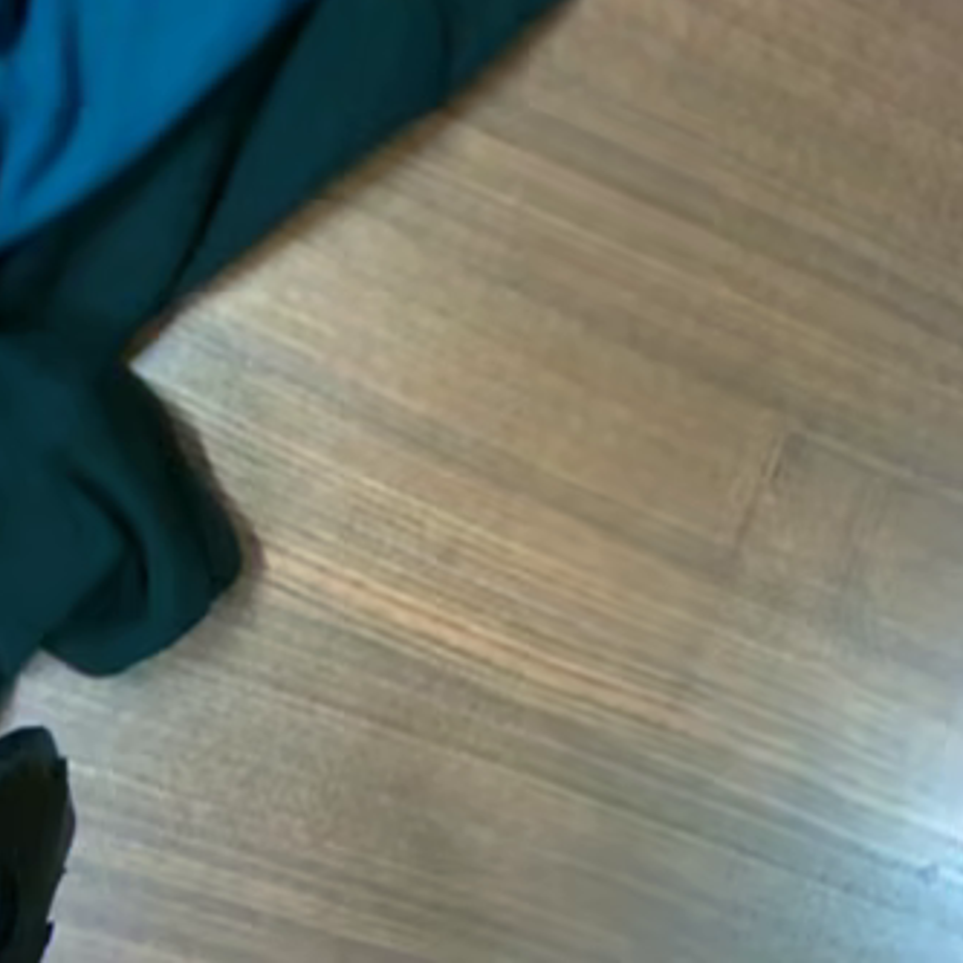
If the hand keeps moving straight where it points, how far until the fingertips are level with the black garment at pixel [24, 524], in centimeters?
That'd be 9.4 cm.
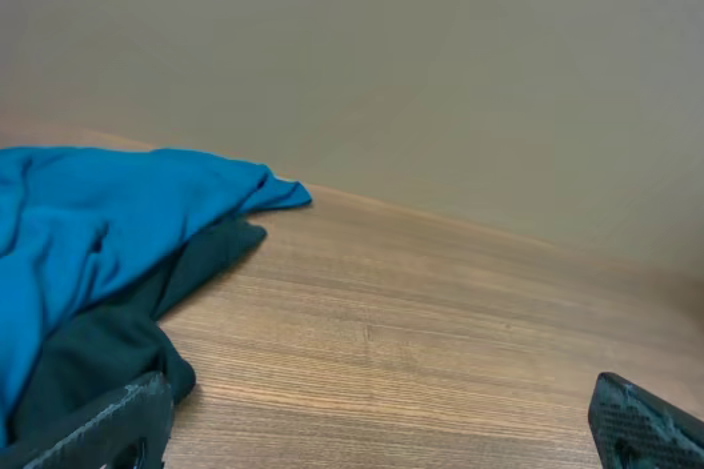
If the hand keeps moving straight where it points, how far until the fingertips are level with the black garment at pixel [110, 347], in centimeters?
That'd be 12.4 cm.
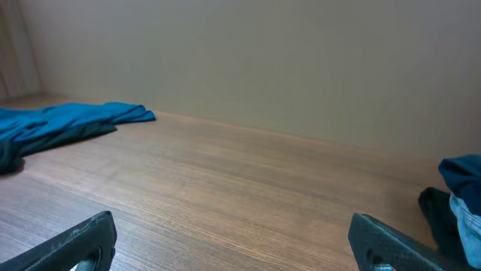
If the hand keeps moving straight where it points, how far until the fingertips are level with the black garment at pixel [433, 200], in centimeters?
That'd be 22.8 cm.
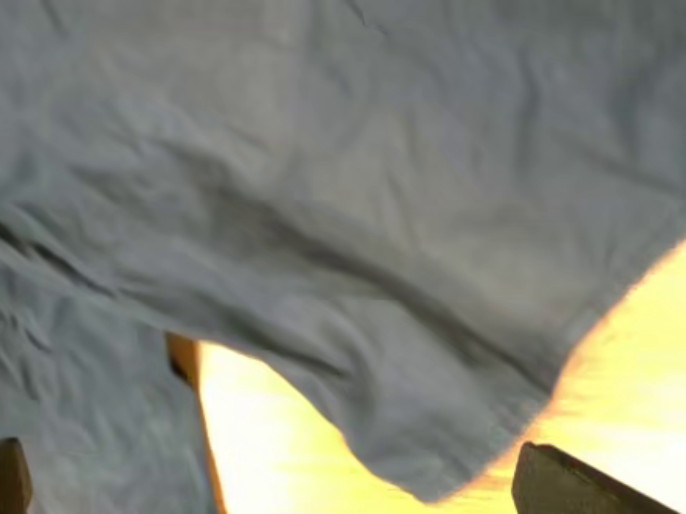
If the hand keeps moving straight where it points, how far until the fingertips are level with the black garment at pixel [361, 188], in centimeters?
That'd be 16.1 cm.
